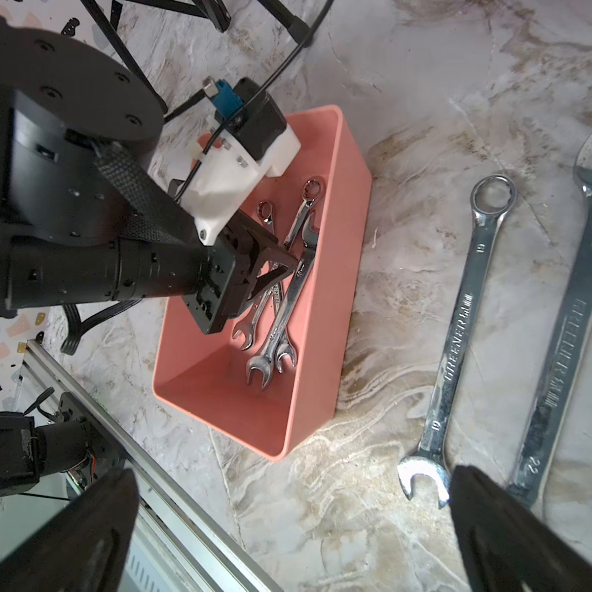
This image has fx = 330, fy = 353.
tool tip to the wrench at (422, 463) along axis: 10 cm.
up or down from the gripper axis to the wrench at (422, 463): Down.
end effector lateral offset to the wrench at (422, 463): 9 cm to the right.
